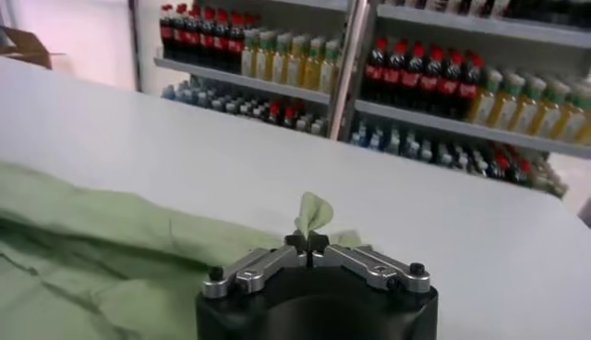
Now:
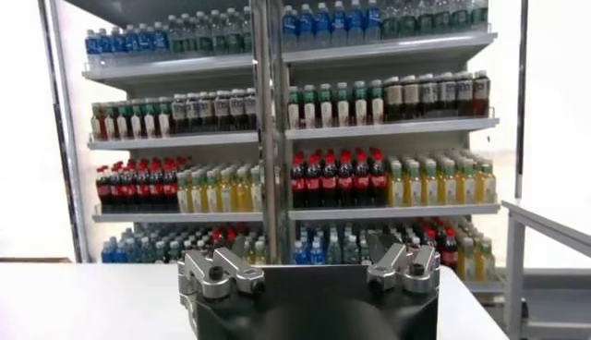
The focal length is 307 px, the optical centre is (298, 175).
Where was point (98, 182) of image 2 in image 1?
[161, 22]
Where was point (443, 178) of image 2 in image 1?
[545, 106]
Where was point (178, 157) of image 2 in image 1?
[246, 13]
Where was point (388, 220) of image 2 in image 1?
[456, 135]
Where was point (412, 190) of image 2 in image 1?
[502, 111]
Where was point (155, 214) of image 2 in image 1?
[216, 71]
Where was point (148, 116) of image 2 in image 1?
out of view
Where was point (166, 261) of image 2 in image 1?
hidden
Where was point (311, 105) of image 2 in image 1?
out of view
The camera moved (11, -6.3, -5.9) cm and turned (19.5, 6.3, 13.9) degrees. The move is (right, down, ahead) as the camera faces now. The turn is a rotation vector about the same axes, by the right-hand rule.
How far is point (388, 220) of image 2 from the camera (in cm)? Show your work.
Match in image 1: (456, 135)
Lens distortion: small
Without the rotation = (456, 135) rotated by (-19.5, -6.3, -13.9) degrees = (414, 208)
Parallax in x = 414 - 388 = 26 px
Pixels from centre = 414 - 298 = 116 px
Depth = (focal length * move right - pixels from centre * move ahead) / parallax = (307 * 11 - 116 * (-5.9)) / 26 = (3377 - (-684.4)) / 26 = 4061.4 / 26 = 156.2 cm
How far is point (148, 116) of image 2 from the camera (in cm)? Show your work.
Match in image 1: out of view, so can't triangulate
Depth ≈ 142.8 cm
